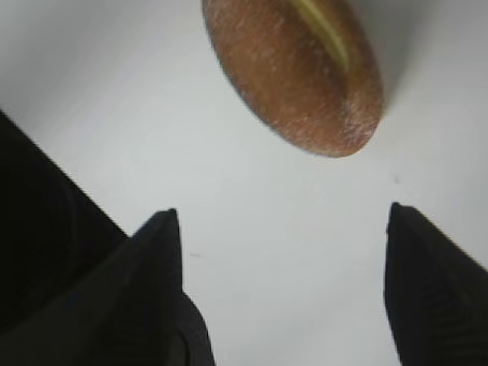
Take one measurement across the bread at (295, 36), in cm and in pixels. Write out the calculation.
Physical size ≈ 5.9 cm
Edge pixels: (228, 78), (348, 3)
Apparent size = √((348 - 228)² + (78 - 3)²) = 142 px
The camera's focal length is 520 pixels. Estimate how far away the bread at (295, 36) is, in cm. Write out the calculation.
Distance from the camera = focal length × physical size / apparent size = 520 × 5.9 / 142 = 21.6 cm
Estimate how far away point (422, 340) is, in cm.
9.6
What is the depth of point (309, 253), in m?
0.30
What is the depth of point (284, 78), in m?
0.22
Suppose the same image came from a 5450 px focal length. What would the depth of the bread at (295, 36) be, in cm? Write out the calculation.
Distance from the camera = focal length × physical size / apparent size = 5450 × 5.9 / 142 = 226.4 cm
